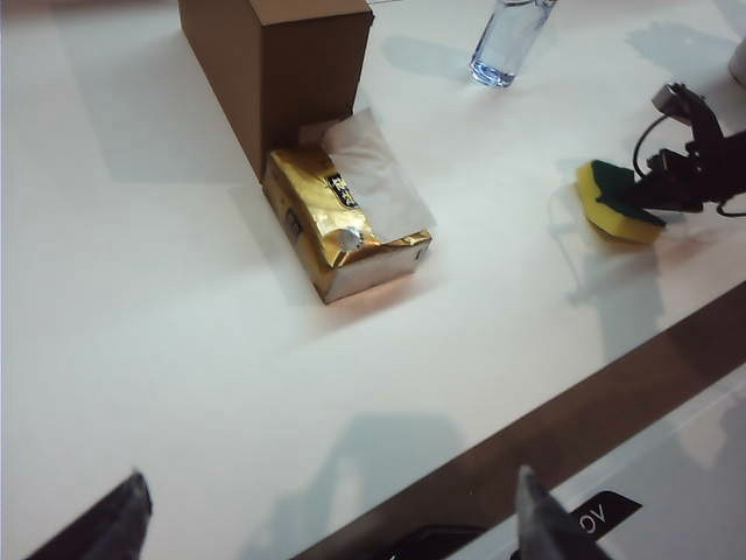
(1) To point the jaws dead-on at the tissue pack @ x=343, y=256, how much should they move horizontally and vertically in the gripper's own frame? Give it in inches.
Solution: 1.0 inches to the left / 4.4 inches down
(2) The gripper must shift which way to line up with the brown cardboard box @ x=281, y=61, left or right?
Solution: left
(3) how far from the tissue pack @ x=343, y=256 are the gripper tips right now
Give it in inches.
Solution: 13.5 inches
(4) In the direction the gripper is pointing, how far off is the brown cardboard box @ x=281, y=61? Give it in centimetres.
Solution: 37.1 centimetres
